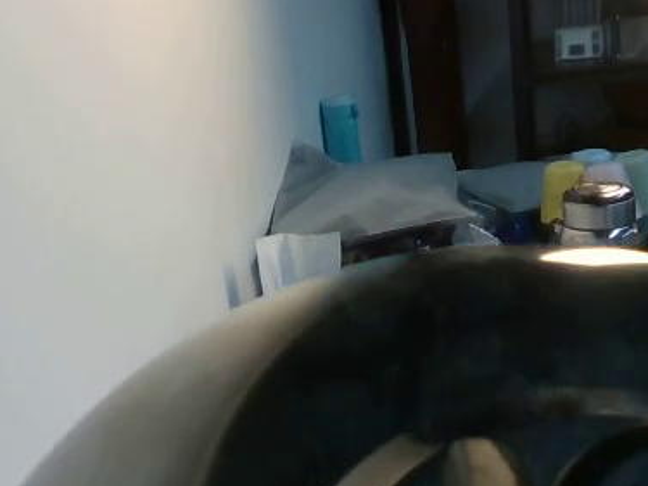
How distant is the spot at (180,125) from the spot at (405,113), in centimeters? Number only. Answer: 409
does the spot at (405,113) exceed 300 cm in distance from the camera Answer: Yes
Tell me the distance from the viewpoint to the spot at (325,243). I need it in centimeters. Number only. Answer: 224
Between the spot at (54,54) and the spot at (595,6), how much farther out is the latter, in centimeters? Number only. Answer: 321
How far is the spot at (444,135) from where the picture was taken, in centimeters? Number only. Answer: 574
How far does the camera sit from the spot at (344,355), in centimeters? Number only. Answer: 22
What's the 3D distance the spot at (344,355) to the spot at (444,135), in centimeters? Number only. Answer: 559
